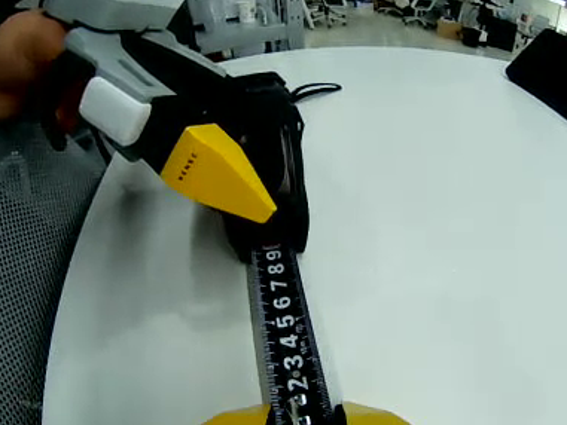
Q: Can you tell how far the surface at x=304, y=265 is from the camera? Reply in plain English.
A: The camera is 17.1 centimetres from the surface at x=304, y=265.
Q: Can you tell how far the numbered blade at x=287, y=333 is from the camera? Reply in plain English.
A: The camera is 12.8 centimetres from the numbered blade at x=287, y=333.
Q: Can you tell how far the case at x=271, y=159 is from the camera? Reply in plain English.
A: The camera is 14.4 centimetres from the case at x=271, y=159.
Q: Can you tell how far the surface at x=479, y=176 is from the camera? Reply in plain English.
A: The camera is 21.8 centimetres from the surface at x=479, y=176.
